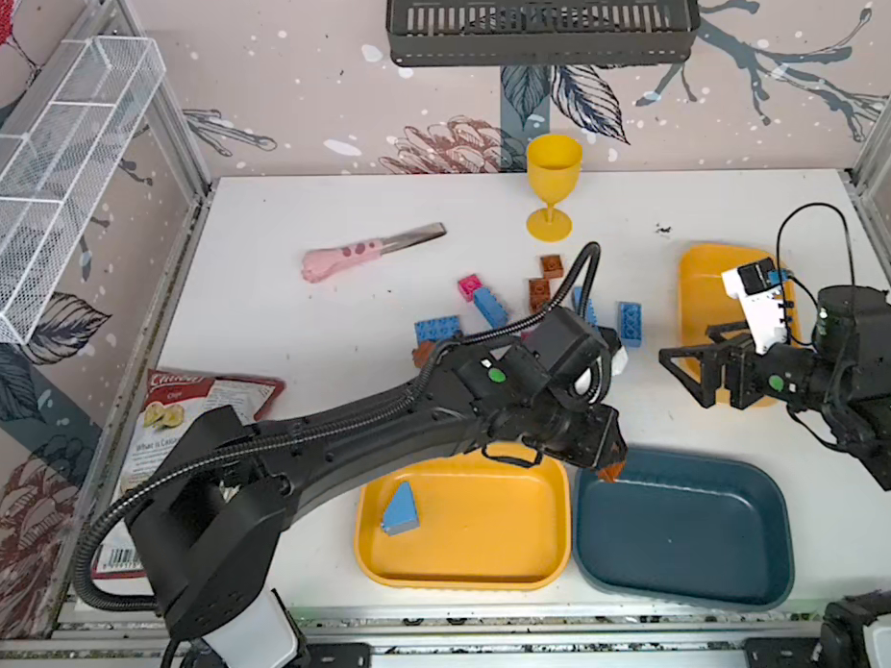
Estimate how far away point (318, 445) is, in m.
0.48
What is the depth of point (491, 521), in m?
0.85
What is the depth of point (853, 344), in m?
0.62
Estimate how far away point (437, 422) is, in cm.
54.7
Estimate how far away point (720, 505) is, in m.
0.87
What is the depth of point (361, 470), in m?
0.51
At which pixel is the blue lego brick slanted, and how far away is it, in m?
(401, 515), 0.844 m
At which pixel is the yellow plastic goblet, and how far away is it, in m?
(551, 224), 1.181 m
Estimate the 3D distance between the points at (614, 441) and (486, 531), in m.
0.21
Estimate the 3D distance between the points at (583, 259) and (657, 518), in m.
0.38
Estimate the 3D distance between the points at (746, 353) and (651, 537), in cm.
29.0
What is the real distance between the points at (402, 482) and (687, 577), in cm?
35.7
